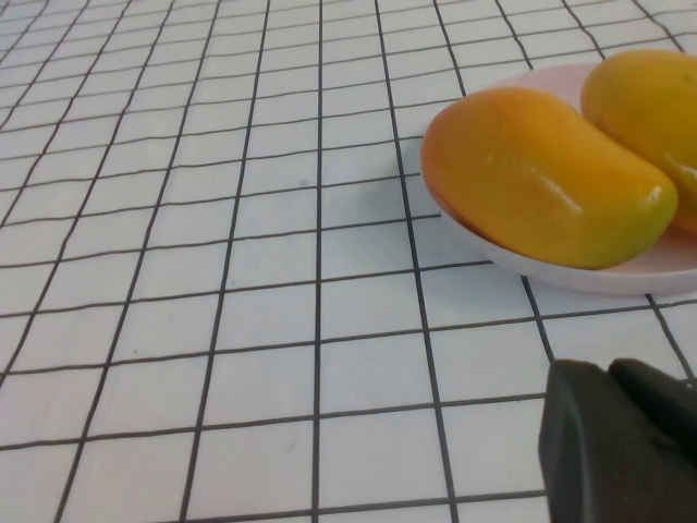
depth of the spot at pixel <540, 357>	276 millimetres
the spot at pixel <82, 246> distance from lens	384 millimetres
more remote of the spot at pixel <137, 126> and the pink plate at <567, 272>	The spot at pixel <137, 126>
